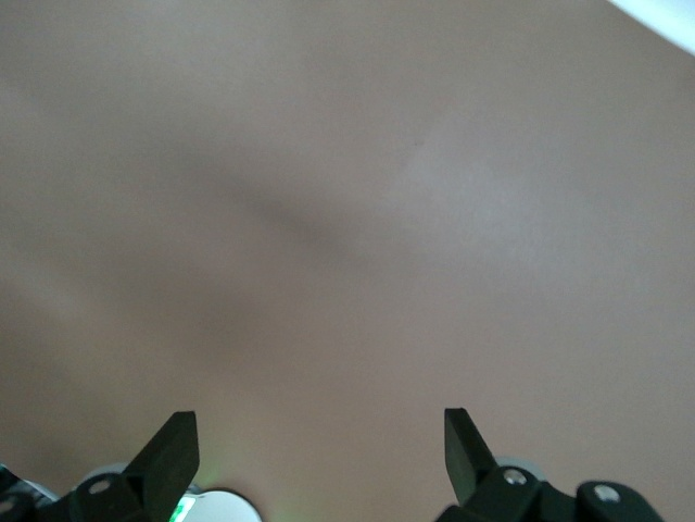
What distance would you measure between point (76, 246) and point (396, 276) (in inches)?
21.30

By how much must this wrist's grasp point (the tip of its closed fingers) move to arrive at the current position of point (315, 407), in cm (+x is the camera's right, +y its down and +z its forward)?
(-4.6, 17.8, 52.8)

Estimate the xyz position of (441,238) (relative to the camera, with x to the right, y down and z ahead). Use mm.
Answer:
(135, -35, 621)

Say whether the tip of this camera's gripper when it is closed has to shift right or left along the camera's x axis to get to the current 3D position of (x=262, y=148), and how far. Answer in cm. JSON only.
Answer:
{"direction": "left", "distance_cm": 12.3}

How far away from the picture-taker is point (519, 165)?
1.937ft

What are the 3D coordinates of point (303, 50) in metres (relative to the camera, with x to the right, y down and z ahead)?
(-0.068, -0.308, 0.607)

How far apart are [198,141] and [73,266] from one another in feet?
1.031

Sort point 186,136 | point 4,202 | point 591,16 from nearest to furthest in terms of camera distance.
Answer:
point 591,16, point 186,136, point 4,202

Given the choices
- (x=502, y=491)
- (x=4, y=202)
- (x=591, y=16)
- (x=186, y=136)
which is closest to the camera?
(x=502, y=491)

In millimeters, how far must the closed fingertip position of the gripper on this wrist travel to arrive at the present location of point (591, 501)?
96

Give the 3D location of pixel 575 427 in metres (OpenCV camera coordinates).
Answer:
(0.344, 0.253, 0.637)

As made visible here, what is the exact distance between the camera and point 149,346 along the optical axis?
2.352ft

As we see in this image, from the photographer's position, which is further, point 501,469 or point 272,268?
point 272,268

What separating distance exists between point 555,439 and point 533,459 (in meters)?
0.047

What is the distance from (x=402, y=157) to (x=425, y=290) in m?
0.201

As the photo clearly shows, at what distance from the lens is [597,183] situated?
58.0cm

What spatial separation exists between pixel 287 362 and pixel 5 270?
0.528m

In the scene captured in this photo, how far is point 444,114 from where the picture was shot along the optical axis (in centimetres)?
59.4

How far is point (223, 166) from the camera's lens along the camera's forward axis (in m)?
0.650

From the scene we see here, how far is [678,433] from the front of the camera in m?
0.616

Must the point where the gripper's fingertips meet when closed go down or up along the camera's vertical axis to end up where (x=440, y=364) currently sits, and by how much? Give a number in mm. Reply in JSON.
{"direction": "down", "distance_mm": 98}

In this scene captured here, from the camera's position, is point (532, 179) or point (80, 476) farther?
point (80, 476)

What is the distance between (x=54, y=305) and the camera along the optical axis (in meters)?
0.730

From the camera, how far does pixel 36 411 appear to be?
77.1 cm

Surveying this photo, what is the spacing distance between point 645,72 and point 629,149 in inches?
3.91

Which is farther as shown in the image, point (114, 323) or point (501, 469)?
point (114, 323)

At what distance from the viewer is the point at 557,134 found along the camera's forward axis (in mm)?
577
